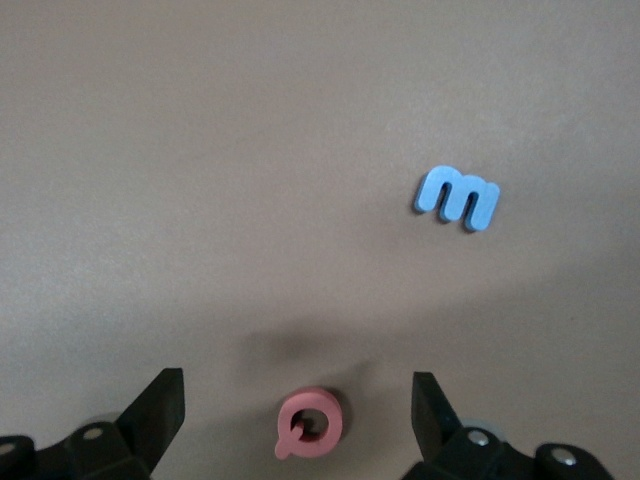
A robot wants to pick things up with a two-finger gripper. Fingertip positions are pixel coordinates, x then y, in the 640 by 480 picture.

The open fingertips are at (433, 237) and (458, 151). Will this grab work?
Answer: Yes

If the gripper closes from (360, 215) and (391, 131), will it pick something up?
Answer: No

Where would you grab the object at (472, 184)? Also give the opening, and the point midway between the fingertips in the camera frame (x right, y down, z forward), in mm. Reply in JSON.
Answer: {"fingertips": [[439, 241], [471, 153]], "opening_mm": 46, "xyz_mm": [65, -23, 191]}

